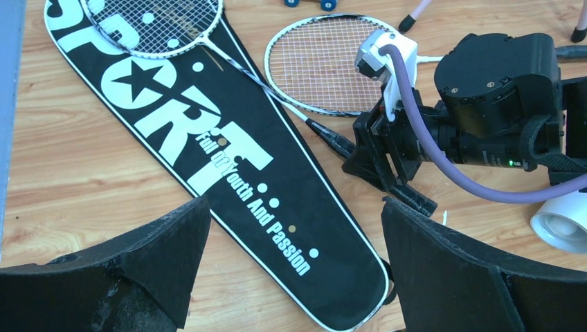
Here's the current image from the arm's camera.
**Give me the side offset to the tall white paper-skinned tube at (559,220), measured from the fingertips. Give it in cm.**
For the tall white paper-skinned tube at (559,220): 34.1 cm right.

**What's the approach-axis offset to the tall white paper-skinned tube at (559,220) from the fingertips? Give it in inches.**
About 4.3 in.

